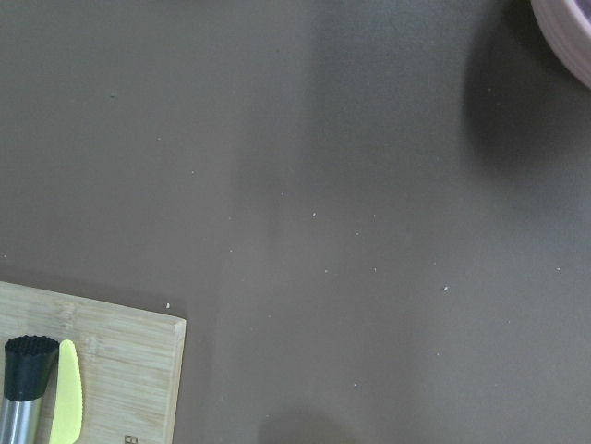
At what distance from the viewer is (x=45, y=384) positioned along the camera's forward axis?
296 millimetres

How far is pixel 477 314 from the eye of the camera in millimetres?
273

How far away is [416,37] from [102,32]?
0.749 ft

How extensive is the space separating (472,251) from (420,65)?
124 millimetres

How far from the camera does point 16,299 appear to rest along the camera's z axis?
315mm

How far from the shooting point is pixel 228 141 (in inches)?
11.88

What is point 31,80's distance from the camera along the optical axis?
12.98 inches

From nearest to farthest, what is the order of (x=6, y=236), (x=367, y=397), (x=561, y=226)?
(x=561, y=226), (x=367, y=397), (x=6, y=236)

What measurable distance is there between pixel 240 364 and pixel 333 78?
20.9cm

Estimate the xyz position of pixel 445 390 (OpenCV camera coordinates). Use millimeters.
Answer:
(97, 111, 278)

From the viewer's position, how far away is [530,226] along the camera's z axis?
0.875 ft

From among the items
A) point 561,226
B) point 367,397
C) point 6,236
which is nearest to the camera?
point 561,226

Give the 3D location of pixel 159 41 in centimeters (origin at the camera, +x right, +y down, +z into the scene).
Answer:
(-10.0, -13.0, 31.0)

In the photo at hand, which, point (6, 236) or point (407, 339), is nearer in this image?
point (407, 339)

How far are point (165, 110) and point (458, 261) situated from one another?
228 mm

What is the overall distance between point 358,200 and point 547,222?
117mm

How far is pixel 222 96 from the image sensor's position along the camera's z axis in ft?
0.991

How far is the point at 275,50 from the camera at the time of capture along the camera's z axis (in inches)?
11.58

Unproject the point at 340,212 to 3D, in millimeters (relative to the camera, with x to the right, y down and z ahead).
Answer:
(29, -6, 288)

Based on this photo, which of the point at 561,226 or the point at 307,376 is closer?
the point at 561,226

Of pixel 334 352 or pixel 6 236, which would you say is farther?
pixel 6 236

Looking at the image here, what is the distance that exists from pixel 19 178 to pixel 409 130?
296 mm

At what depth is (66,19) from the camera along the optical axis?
0.324 m
